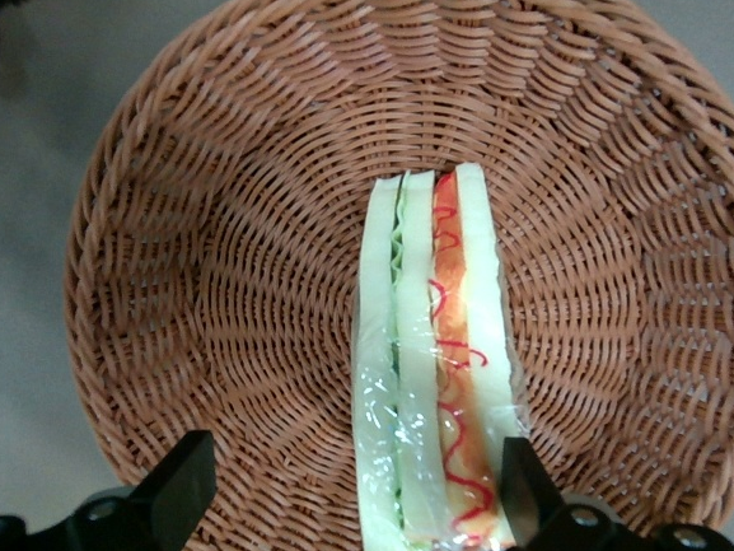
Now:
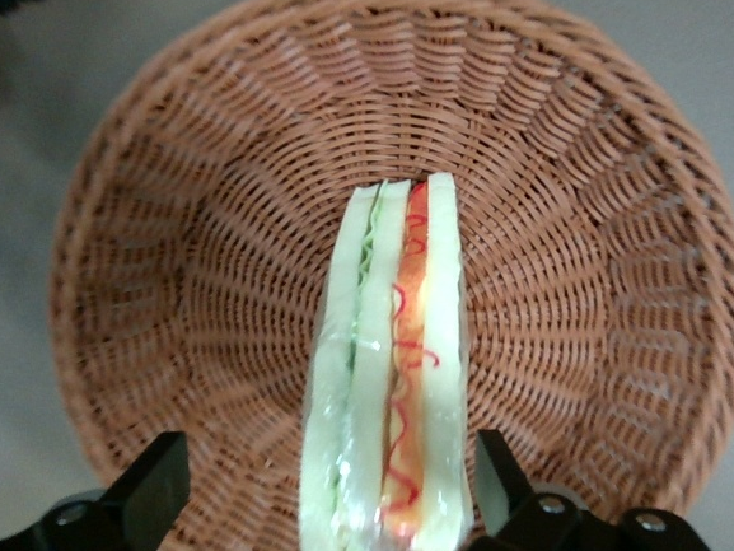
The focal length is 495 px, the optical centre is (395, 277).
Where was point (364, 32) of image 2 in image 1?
[386, 15]
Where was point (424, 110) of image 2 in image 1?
[448, 97]
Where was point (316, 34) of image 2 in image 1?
[335, 18]
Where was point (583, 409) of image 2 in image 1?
[613, 410]
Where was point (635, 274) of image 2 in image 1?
[671, 269]
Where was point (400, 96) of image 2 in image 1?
[422, 82]
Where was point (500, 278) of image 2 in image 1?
[528, 273]
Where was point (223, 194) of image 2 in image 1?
[240, 186]
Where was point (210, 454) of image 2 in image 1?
[228, 452]
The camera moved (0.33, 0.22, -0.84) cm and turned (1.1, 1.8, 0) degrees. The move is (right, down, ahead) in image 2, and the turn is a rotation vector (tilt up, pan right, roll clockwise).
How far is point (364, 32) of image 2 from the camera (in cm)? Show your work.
Match in image 1: (386, 15)
Lens distortion: small
Corrected for the turn = (386, 15) rotated by (-1.1, -1.8, 0) degrees = (371, 27)
Parallax in x = 371 − 364 = 7 px, too small to triangulate
Depth ≈ 19.3 cm
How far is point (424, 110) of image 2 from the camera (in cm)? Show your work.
Match in image 1: (448, 97)
Lens distortion: small
Corrected for the turn = (448, 97) rotated by (-1.1, -1.8, 0) degrees = (432, 108)
Parallax in x = 432 − 424 = 8 px, too small to triangulate
Depth ≈ 22.5 cm
